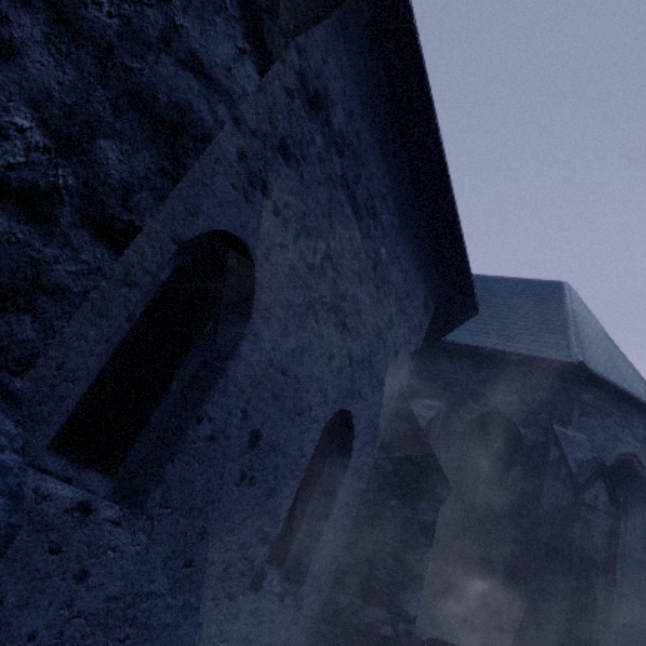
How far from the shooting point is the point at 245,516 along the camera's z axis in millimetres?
4341

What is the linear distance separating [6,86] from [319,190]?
12.8ft

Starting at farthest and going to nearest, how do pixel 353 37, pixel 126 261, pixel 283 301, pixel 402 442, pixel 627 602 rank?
pixel 627 602, pixel 402 442, pixel 353 37, pixel 283 301, pixel 126 261

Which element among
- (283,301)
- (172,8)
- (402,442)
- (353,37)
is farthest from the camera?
(402,442)

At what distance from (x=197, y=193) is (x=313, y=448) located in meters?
3.07

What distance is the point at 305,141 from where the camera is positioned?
442 centimetres

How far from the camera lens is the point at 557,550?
674 centimetres

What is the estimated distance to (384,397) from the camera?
684 centimetres

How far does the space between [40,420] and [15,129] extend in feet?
6.96

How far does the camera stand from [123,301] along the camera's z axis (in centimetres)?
298

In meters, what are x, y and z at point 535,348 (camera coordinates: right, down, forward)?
(4.42, 0.54, 9.77)

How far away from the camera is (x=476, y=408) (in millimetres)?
9482

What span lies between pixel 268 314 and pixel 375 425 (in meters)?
3.12

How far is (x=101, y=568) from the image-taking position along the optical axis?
309 cm

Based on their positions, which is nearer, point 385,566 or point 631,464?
point 385,566

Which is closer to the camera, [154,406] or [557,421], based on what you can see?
[154,406]

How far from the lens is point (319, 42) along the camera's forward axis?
14.5 feet

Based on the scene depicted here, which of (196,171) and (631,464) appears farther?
(631,464)

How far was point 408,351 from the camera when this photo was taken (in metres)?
7.45

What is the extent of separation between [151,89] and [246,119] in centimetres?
270

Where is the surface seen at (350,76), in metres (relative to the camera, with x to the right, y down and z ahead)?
(0.29, -2.57, 4.95)

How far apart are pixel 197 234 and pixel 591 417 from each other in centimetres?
827

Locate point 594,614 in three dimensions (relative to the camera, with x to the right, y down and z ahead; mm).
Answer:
(3506, 3752, 6057)
